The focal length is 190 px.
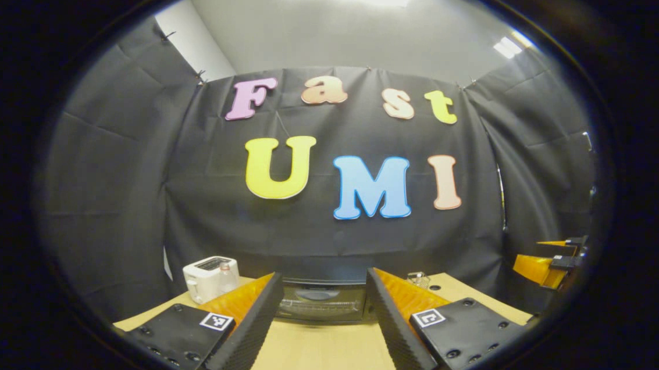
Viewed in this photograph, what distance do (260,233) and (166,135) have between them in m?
0.865

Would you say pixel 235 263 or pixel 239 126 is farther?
pixel 239 126

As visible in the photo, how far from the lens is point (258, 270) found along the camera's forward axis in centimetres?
76.1

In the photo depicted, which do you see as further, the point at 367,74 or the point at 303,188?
the point at 367,74

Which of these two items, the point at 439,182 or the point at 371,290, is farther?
the point at 439,182

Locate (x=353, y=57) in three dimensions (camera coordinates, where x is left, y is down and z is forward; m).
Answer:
(-0.360, -2.003, 1.968)

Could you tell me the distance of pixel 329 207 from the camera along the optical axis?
2.730ft

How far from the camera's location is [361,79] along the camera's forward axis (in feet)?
3.256

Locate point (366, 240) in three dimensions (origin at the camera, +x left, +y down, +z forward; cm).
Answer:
(-17.3, 28.6, 80.6)

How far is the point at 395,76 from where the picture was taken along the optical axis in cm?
101.0

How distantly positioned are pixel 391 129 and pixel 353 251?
0.729 metres

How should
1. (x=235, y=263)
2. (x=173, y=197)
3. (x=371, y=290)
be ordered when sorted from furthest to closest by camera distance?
(x=173, y=197), (x=235, y=263), (x=371, y=290)

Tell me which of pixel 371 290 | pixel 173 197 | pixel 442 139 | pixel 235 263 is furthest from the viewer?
pixel 442 139

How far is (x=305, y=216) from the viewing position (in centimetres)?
81.9

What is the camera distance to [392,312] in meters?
0.073

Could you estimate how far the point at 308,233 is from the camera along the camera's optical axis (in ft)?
2.645

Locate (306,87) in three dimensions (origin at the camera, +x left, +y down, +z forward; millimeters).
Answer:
(127, -664, 971)

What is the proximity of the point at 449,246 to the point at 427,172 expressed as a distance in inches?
18.58

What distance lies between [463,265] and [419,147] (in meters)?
0.817

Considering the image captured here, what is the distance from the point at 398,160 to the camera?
891 mm

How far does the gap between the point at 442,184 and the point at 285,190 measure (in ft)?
2.651

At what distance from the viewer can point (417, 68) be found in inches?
78.18

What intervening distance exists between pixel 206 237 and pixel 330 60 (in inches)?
106.90
